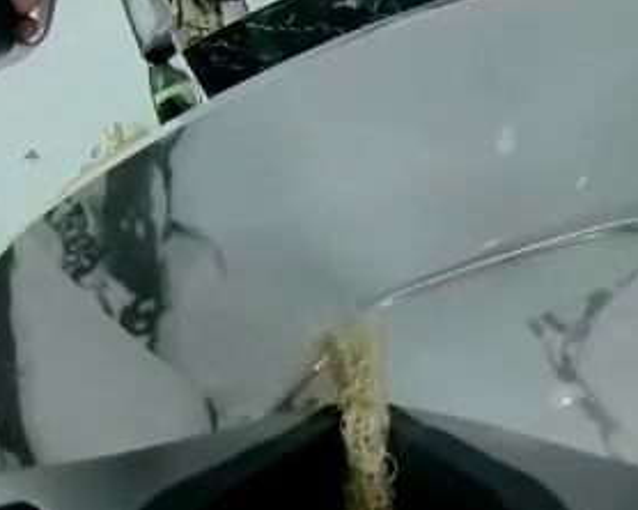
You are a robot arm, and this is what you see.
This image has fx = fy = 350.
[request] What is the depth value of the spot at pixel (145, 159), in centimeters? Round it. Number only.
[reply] 11
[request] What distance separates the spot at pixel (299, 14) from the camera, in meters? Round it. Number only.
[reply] 0.44
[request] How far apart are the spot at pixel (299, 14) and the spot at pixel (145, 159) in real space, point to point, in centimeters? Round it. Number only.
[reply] 46
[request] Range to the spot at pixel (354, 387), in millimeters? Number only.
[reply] 104
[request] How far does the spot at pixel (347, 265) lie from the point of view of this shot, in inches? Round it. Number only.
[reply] 6
